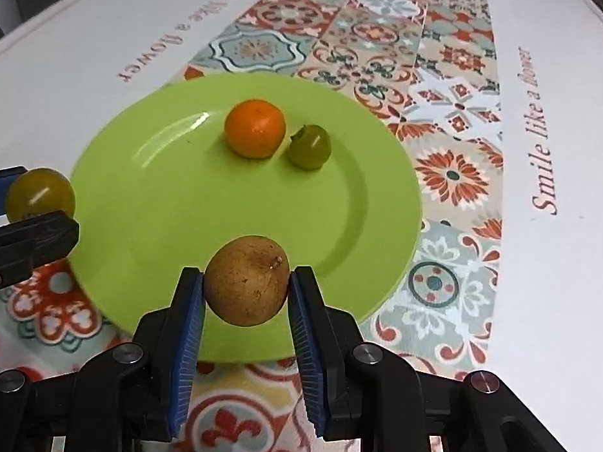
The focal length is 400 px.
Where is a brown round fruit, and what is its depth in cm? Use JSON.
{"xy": [247, 279], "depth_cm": 10.8}
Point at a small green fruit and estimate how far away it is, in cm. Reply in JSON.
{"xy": [310, 147], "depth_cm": 24.8}
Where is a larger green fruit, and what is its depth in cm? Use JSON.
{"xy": [39, 194], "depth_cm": 13.1}
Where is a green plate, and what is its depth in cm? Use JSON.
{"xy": [151, 192], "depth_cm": 25.4}
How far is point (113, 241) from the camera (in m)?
0.220
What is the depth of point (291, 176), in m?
0.258
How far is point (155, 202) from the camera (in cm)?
24.8
